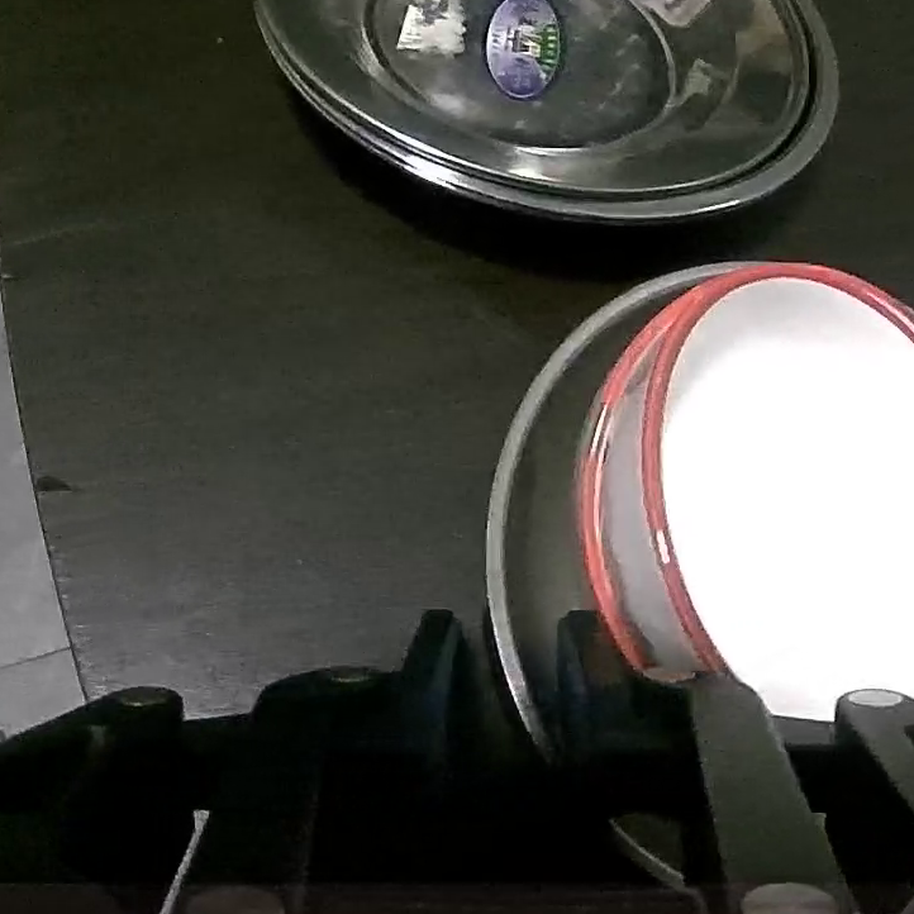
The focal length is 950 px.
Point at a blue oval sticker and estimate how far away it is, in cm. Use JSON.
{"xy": [525, 44], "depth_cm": 26.1}
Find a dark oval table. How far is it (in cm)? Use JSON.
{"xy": [200, 323], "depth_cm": 21.3}
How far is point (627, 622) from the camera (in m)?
0.128
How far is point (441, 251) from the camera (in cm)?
23.6
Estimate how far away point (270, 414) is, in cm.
20.7
